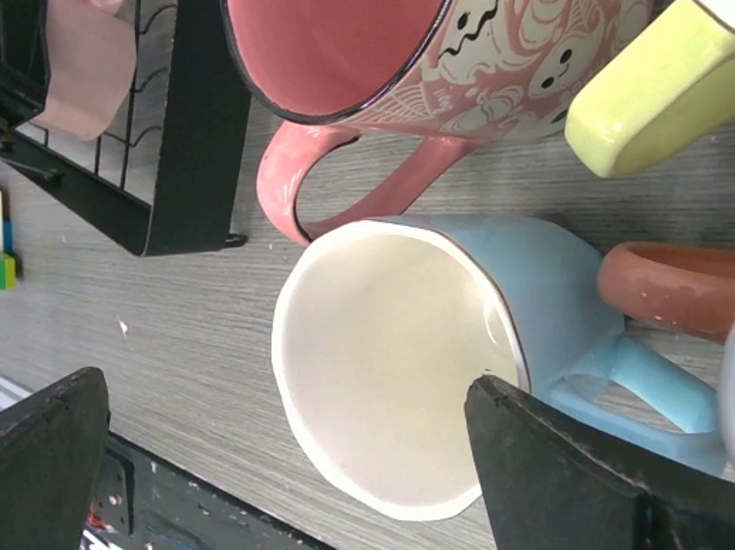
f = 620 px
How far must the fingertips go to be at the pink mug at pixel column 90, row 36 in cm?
28.7 cm

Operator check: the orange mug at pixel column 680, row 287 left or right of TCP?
right

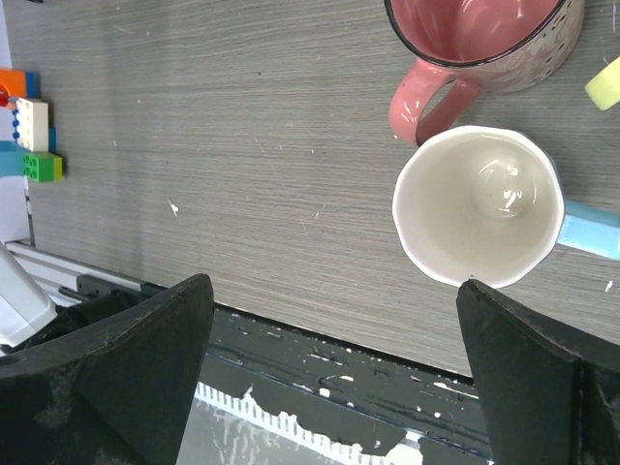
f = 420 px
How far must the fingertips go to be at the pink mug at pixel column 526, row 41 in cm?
13.1 cm

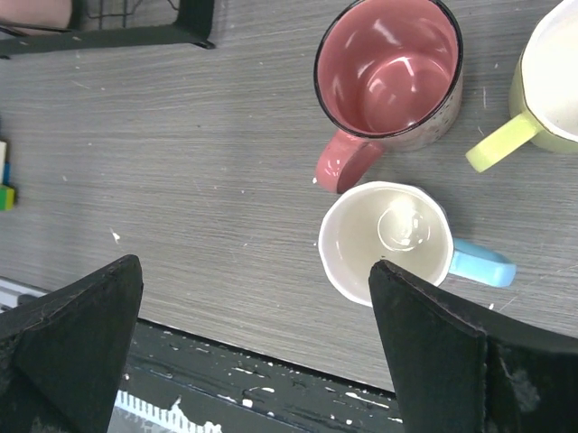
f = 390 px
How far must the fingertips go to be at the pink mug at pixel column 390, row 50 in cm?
24.1 cm

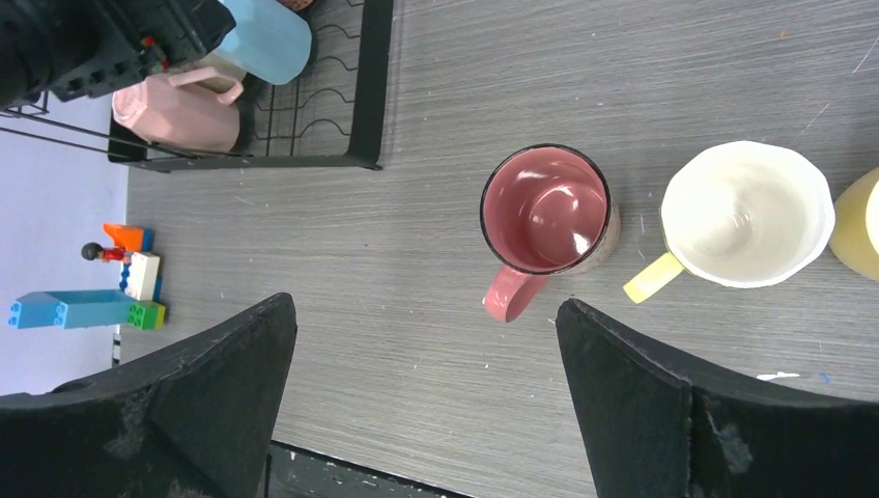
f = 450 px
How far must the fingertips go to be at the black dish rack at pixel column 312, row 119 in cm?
42.7 cm

